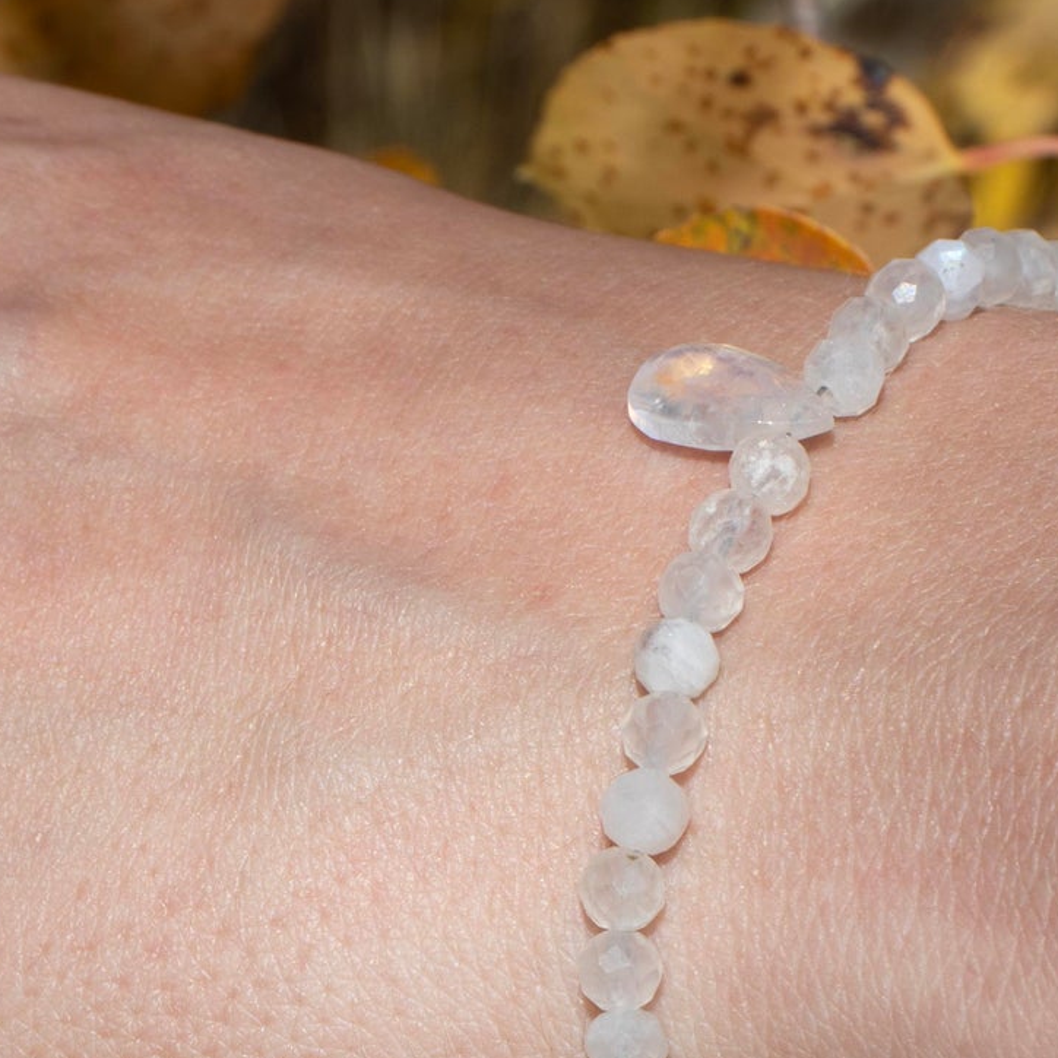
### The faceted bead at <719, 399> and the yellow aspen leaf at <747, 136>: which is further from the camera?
yellow aspen leaf

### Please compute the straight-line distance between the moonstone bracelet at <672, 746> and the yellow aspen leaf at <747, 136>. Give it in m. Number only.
0.050

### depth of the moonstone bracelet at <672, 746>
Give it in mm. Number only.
145

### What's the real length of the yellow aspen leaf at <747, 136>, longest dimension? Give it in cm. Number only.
2.5

